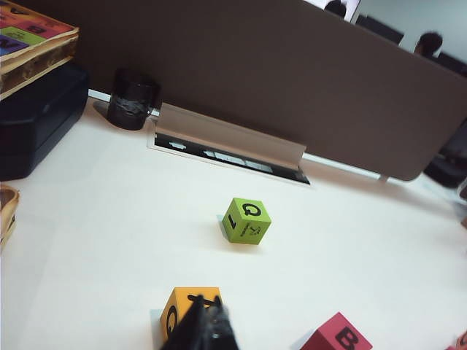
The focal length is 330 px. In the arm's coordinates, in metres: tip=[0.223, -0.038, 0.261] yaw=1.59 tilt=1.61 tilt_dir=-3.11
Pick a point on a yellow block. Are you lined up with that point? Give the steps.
Yellow block: pixel (170, 320)
Spot straight below the gripper: below the picture
Offset right in the picture ≈ 0.009 m
Offset up in the picture ≈ 0.163 m
Picture right, in the arm's axes = (cos(yaw), sin(yaw)) = (cos(1.59), sin(1.59)) = (-0.019, 1.000)
Picture up, in the arm's axes = (-sin(yaw), cos(yaw)) = (-1.000, -0.019)
Move = offset right × picture right + offset up × picture up = 0.009 × (-0.019, 1.000) + 0.163 × (-1.000, -0.019) = (-0.163, 0.006) m
New position = tip + move = (0.223, -0.038) + (-0.163, 0.006) = (0.060, -0.032) m
Distance to move = √((-0.163)² + 0.006²) = 0.163 m
Lined up (within 0.02 m)? 0.163 ≥ 0.02, so no
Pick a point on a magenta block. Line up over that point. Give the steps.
Magenta block: pixel (337, 337)
Spot straight below the gripper: below the picture
Offset right in the picture ≈ 0.190 m
Offset up in the picture ≈ 0.180 m
Picture right, in the arm's axes = (cos(yaw), sin(yaw)) = (cos(1.59), sin(1.59)) = (-0.019, 1.000)
Picture up, in the arm's axes = (-sin(yaw), cos(yaw)) = (-1.000, -0.019)
Move = offset right × picture right + offset up × picture up = 0.190 × (-0.019, 1.000) + 0.180 × (-1.000, -0.019) = (-0.184, 0.187) m
New position = tip + move = (0.223, -0.038) + (-0.184, 0.187) = (0.039, 0.149) m
Distance to move = √((-0.184)² + 0.187²) = 0.262 m
Already lined up (within 0.02 m)? 0.262 ≥ 0.02, so no
